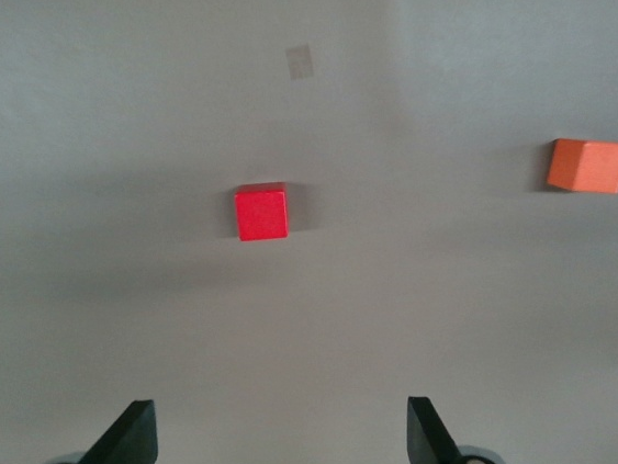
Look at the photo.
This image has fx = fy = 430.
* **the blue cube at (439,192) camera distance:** not found
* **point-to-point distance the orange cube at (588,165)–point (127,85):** 462 millimetres
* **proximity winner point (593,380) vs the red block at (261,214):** the red block at (261,214)
